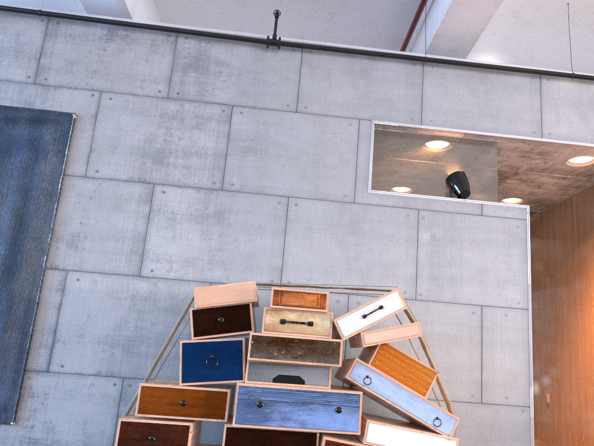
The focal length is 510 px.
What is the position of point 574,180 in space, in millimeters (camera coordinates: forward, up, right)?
(4986, 523, 2481)

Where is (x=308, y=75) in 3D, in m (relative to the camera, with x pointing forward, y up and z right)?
(4.12, 1.27, -0.08)

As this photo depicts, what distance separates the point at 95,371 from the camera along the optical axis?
349 centimetres

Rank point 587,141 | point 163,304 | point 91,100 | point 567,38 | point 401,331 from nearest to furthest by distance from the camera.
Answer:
point 401,331 → point 163,304 → point 91,100 → point 587,141 → point 567,38

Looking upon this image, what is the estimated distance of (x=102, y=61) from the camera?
400 centimetres

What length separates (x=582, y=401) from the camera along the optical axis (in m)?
4.92

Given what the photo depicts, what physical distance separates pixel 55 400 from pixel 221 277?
53.3 inches

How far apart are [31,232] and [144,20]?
84.7 inches

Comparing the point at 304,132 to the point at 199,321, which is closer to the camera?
the point at 199,321

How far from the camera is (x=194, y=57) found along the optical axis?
160 inches

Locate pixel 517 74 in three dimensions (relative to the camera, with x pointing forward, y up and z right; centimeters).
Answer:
(429, 134, 165)

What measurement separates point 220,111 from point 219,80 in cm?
27

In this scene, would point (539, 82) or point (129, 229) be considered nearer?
point (129, 229)

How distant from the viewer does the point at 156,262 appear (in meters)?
3.69

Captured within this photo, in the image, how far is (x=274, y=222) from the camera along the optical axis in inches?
151

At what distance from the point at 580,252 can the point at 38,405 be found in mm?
4928

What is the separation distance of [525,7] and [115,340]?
14.1 ft

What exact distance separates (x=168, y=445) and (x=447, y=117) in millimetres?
3103

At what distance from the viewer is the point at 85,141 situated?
384cm

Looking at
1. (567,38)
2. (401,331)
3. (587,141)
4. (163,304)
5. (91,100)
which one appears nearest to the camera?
(401,331)

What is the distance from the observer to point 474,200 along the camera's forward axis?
4.12 m

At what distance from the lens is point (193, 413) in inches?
112
